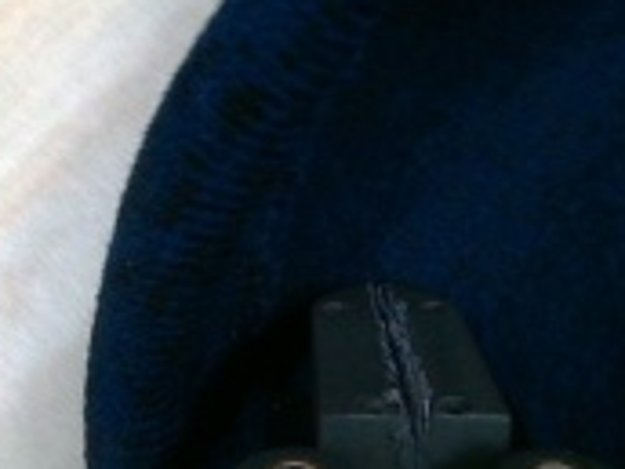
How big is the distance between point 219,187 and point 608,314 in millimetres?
60

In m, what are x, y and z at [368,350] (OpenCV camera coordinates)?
(0.006, 0.013, 0.088)

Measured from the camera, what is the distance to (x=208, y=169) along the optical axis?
86 mm

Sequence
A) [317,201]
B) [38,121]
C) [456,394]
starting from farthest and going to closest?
[38,121] → [317,201] → [456,394]

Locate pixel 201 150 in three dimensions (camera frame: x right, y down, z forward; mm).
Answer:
(-12, -9, 86)

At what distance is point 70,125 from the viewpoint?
0.405ft

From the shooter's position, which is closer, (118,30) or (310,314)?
(310,314)

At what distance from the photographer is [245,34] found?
0.278 feet

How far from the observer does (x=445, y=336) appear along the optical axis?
0.09m

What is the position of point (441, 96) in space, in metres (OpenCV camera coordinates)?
(0.017, -0.018, 0.109)

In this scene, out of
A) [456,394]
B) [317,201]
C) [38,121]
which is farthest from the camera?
[38,121]

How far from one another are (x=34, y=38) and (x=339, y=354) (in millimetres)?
75

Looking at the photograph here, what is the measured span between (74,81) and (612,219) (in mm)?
83

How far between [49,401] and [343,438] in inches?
2.21

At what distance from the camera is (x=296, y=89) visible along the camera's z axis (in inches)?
3.40

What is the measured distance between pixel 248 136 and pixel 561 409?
2.37 inches

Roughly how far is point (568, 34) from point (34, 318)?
0.09m

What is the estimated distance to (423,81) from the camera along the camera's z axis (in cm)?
10.7

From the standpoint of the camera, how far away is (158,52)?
12.6 centimetres

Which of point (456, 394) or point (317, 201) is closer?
point (456, 394)

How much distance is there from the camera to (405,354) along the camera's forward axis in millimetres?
88

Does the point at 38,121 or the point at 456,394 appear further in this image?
the point at 38,121

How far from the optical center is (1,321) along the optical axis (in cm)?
11.6
